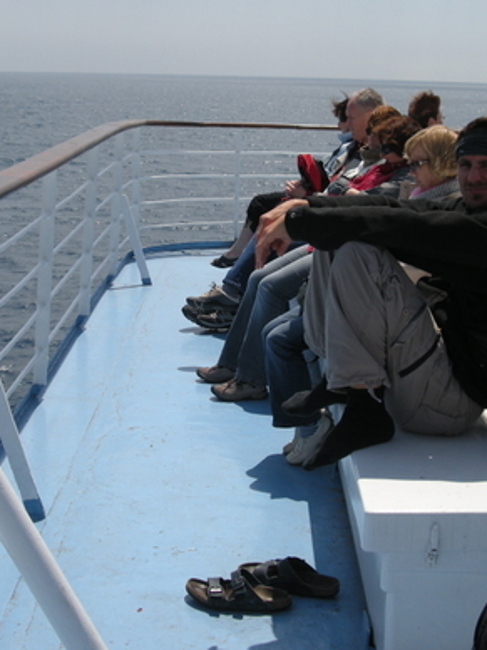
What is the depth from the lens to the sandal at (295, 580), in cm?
317.5
